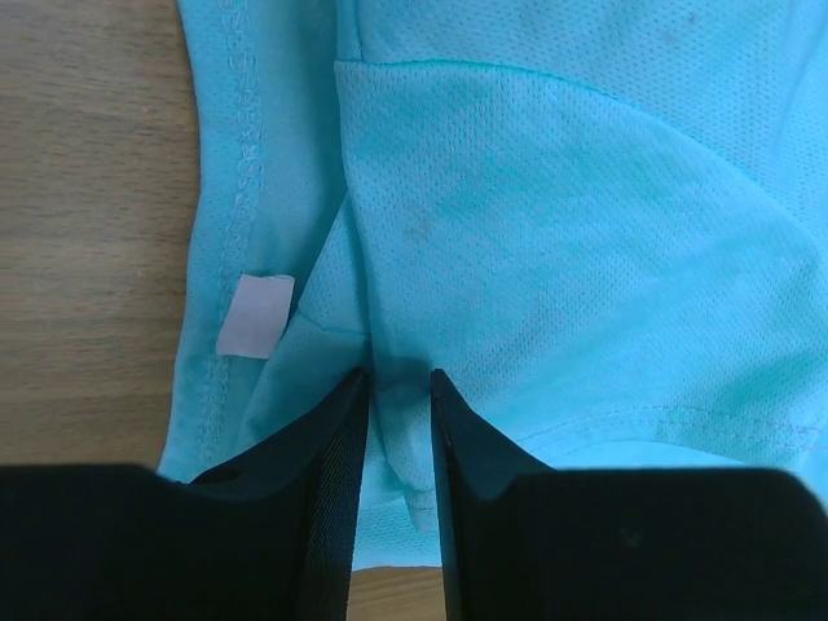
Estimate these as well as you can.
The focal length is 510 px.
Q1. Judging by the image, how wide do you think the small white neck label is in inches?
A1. 0.6 inches

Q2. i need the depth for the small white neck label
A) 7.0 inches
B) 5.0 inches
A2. B)

